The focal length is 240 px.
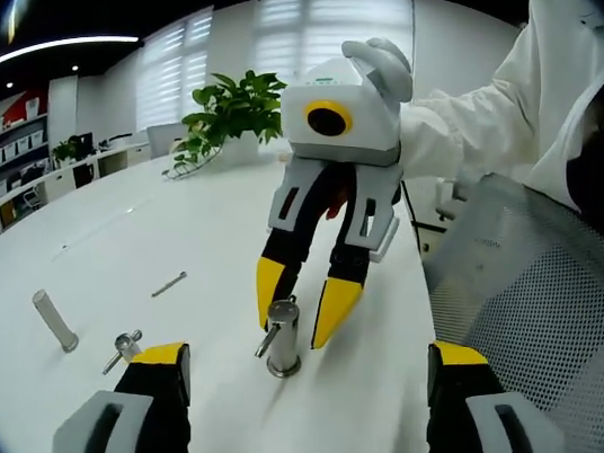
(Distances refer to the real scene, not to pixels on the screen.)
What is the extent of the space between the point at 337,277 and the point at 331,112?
3.77 inches

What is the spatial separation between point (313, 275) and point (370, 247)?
0.472 feet

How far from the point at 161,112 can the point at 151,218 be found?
11.342 feet

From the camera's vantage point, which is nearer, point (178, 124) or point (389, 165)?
point (389, 165)

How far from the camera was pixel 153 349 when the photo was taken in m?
0.082

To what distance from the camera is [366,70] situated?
11.5cm

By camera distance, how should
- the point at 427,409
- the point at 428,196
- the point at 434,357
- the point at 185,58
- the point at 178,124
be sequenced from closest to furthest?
1. the point at 434,357
2. the point at 427,409
3. the point at 178,124
4. the point at 428,196
5. the point at 185,58

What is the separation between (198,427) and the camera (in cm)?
10.6

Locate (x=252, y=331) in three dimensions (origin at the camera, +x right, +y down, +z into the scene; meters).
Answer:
(-0.044, 0.093, 0.193)

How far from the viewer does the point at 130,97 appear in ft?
9.467

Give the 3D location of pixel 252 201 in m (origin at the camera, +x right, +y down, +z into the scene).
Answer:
(-0.101, -0.053, 0.487)

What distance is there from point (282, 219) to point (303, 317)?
0.339 ft

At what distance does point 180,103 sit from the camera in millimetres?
2663

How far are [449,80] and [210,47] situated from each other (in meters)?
2.770

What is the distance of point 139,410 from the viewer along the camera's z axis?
0.147ft

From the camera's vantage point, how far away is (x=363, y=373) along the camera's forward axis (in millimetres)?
158

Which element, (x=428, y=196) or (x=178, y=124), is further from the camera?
(x=428, y=196)

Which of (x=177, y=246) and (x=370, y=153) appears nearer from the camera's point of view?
(x=370, y=153)

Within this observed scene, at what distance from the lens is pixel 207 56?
2302 millimetres

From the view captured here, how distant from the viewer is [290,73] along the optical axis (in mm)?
2145

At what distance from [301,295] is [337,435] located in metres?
0.147

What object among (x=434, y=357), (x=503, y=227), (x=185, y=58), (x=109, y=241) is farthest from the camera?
(x=185, y=58)

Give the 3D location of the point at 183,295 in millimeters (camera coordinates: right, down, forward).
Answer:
(-128, 72, 225)
